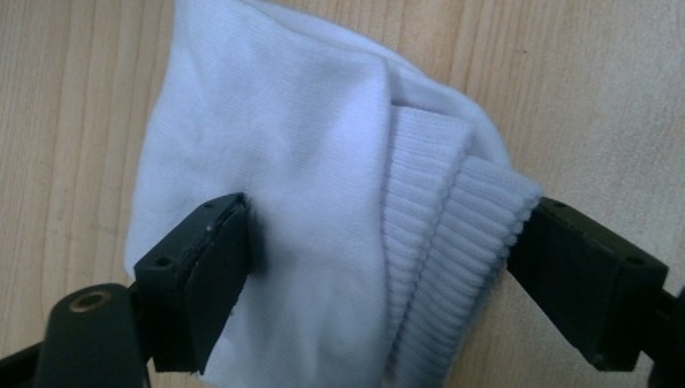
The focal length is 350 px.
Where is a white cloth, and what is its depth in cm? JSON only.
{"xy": [301, 120], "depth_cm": 9.2}
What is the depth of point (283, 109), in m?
0.093
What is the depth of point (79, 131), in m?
0.129
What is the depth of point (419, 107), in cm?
9.0
